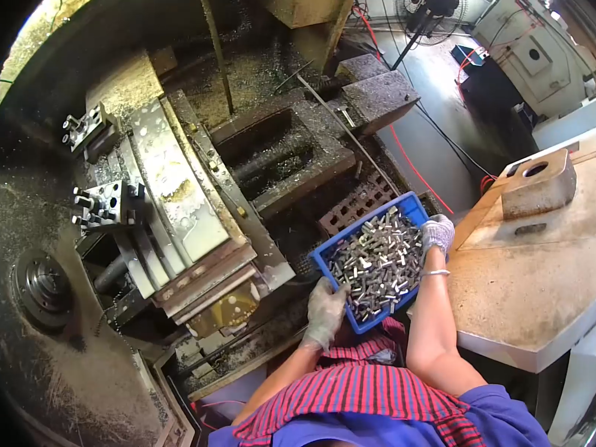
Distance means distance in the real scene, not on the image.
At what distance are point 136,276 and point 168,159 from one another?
0.620ft

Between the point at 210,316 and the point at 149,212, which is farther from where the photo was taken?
the point at 210,316

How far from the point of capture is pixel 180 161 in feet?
1.06

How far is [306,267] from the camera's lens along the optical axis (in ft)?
2.04

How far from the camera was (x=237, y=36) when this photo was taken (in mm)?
503

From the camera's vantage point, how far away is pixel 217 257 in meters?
0.34

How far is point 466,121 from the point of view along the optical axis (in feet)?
5.00

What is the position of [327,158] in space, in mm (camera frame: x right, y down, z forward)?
(63, -145, 498)

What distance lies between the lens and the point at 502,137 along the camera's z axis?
1497 millimetres

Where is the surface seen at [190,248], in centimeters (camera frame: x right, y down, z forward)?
(-15.8, 3.6, 31.0)

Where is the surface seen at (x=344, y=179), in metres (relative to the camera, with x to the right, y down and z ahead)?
(0.137, -0.132, 0.672)

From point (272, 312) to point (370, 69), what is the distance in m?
0.79

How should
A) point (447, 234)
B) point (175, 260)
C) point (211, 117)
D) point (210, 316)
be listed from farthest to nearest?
point (211, 117)
point (447, 234)
point (210, 316)
point (175, 260)

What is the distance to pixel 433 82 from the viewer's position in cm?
168.4

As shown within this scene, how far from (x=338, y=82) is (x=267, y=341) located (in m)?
0.77

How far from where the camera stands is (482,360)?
0.25 meters

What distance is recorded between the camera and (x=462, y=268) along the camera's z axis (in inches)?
17.94

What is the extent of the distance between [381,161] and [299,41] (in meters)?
0.55

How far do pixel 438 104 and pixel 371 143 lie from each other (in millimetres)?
1538

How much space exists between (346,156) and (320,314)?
1.082 feet

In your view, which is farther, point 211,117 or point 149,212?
point 211,117

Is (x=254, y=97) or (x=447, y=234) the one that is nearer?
(x=447, y=234)

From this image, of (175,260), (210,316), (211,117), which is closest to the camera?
(175,260)
